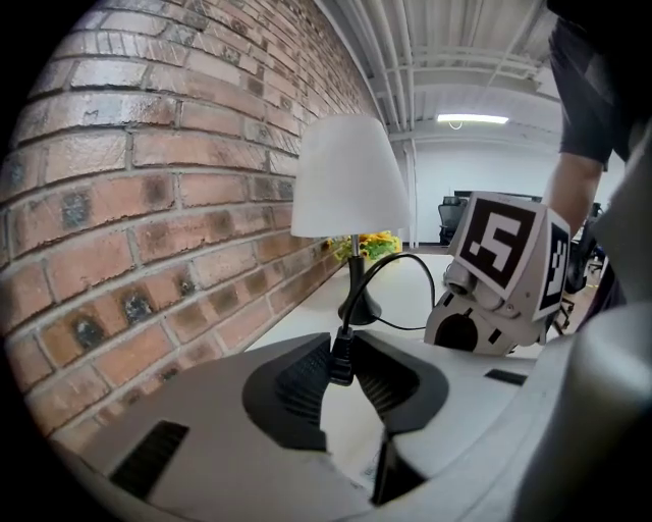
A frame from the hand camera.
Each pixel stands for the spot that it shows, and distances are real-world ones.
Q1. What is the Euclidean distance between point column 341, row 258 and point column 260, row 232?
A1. 30.4 cm.

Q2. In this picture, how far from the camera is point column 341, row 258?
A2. 52.7 cm.

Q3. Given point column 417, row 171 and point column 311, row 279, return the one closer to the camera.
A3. Point column 311, row 279.

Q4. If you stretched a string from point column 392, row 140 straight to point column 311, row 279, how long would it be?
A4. 344.8 cm.

